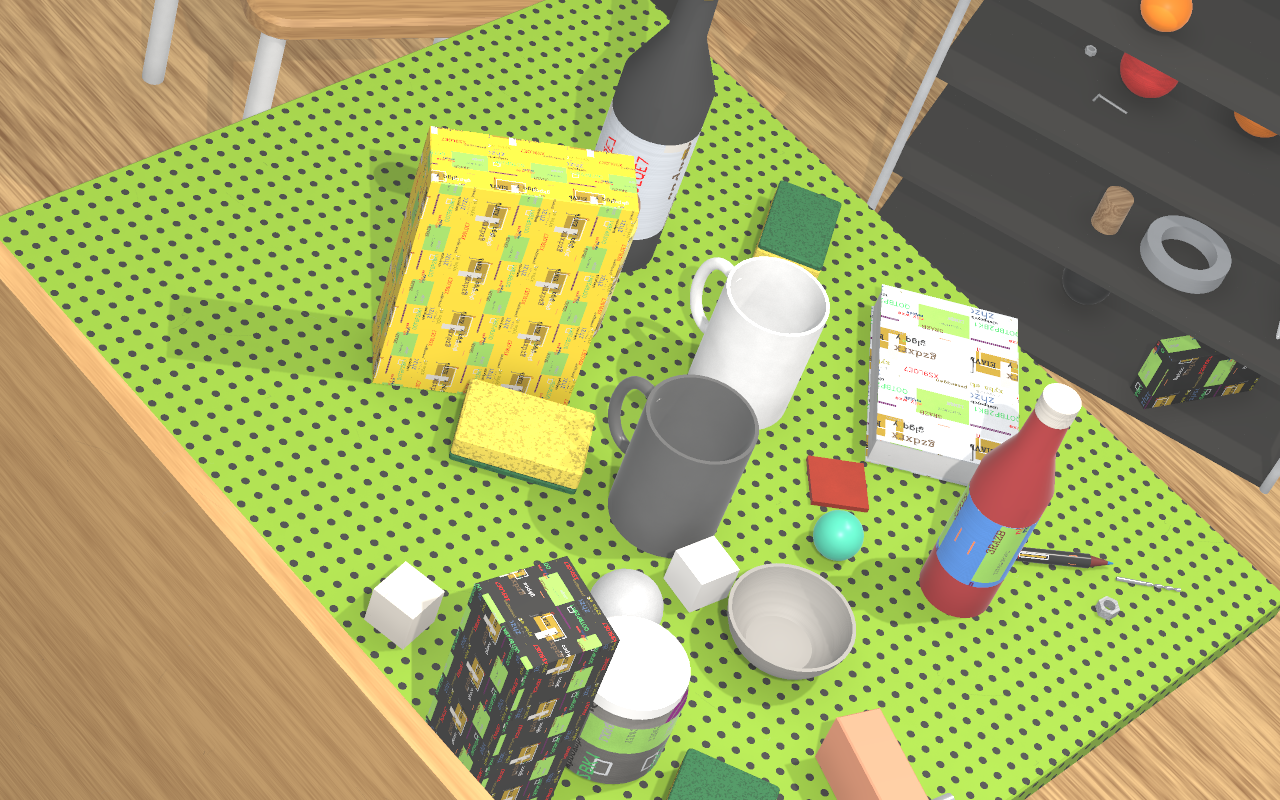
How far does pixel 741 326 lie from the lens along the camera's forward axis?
2182 millimetres

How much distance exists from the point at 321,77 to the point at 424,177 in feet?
5.291

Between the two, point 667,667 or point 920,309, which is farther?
point 920,309

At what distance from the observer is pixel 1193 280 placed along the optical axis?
3512 mm

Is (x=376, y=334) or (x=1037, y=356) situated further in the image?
(x=1037, y=356)

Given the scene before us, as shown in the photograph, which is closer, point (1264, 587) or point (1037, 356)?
point (1264, 587)

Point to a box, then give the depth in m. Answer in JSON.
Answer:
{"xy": [502, 264], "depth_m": 2.094}

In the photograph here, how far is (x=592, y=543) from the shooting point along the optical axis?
84.15 inches

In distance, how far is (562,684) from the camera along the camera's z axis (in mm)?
1824

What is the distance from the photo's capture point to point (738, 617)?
2109 mm

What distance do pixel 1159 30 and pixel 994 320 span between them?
103.9 centimetres

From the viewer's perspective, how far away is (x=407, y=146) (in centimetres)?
237.2

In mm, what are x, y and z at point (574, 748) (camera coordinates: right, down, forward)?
(-46, 246, 1970)

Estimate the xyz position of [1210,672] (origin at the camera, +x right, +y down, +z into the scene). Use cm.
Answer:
(68.6, 32.8, 335.3)

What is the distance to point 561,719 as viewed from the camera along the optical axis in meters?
1.864

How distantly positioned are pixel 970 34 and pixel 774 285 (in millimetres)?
1325

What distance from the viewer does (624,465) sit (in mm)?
2129

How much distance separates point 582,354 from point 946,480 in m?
0.329
